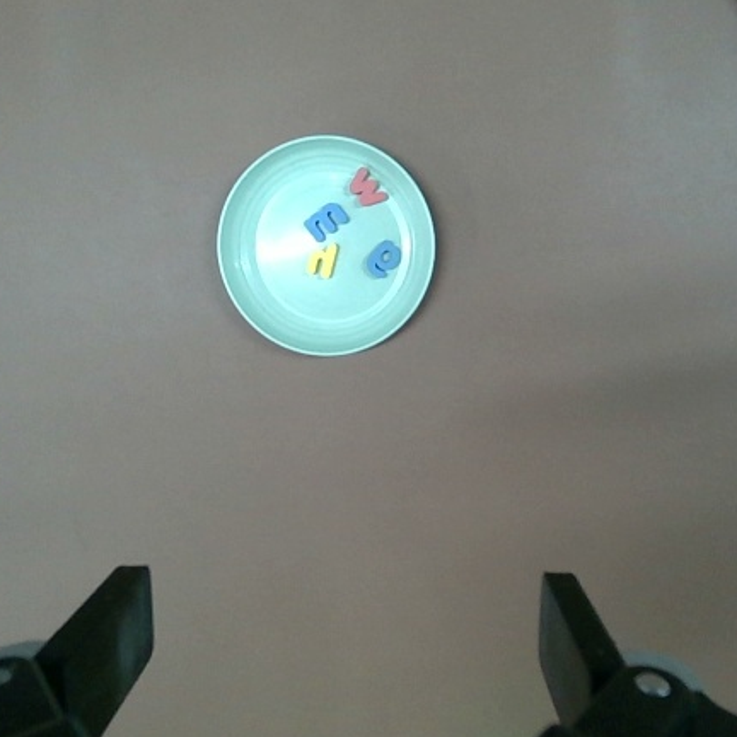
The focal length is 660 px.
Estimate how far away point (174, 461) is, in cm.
66.3
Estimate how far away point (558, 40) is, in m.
0.604
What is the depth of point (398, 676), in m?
0.689
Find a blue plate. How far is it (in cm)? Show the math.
Location: (324, 232)
Edges: (249, 168), (403, 322)
Size in the image = √((403 − 249)² + (322 − 168)²) = 218 px
Actual size ≈ 20.0 cm
Distance from the camera = focal length × actual size ÷ size in the image = 660 × 20.0 ÷ 218 = 60.6 cm
